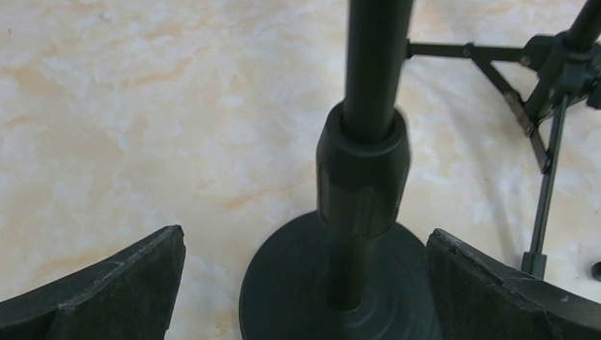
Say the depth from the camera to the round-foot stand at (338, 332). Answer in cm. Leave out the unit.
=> 19.7
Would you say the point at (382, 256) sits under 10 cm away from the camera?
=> No.
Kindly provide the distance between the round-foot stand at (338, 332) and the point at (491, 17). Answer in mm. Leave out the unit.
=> 285
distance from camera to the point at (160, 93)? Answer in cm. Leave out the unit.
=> 31.5
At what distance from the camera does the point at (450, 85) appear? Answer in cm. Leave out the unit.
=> 30.5
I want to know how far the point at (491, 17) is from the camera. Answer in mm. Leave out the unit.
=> 344
